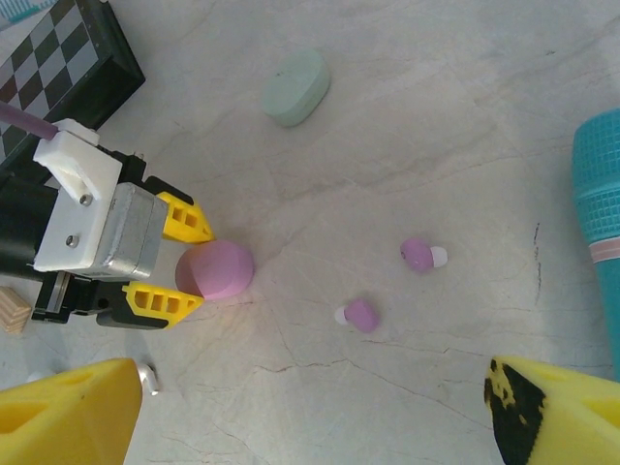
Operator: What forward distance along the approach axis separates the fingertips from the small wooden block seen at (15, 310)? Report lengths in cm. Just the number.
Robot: 24.6
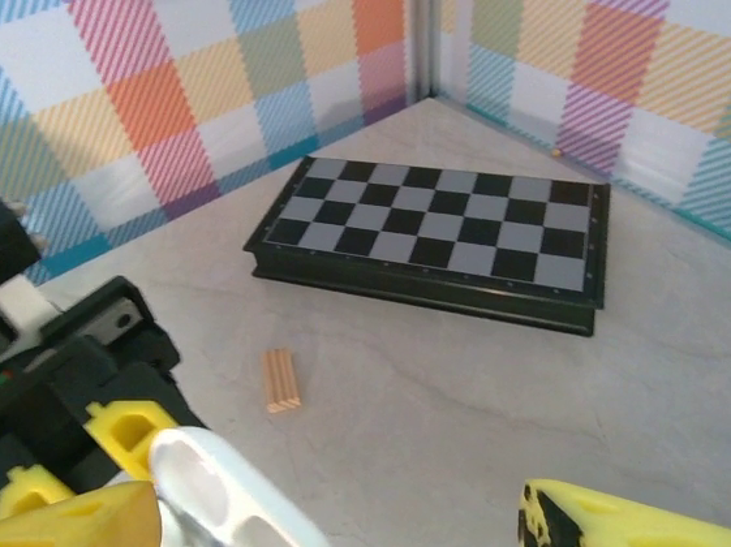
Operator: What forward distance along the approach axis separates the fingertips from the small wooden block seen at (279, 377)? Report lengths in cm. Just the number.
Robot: 32.8
